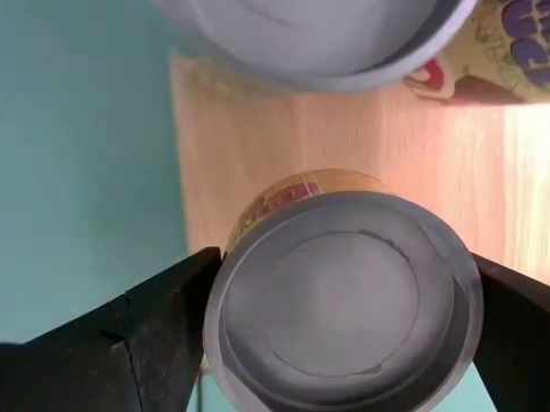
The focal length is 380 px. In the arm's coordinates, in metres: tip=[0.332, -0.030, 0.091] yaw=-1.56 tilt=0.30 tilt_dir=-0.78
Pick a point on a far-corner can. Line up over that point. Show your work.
Far-corner can: at (535, 50)
Going straight down, the gripper lands at: (343, 269)
Error right in the picture ~ 0.043 m
Error up in the picture ~ 0.060 m
Picture right, in the arm's axes = (cos(yaw), sin(yaw)) = (cos(-1.56), sin(-1.56)) = (0.011, -1.000)
Picture up, in the arm's axes = (-sin(yaw), cos(yaw)) = (1.000, 0.011)
Move = error right * picture right + error up * picture up = 0.043 * (0.011, -1.000) + 0.060 * (1.000, 0.011) = (0.060, -0.042) m
Goal = tip + move = (0.332, -0.030) + (0.060, -0.042) = (0.392, -0.072) m
Length of the move = sqrt(0.060**2 + (-0.042)**2) = 0.073 m
Already lined up (within 0.02 m)? 0.073 >= 0.02, so no
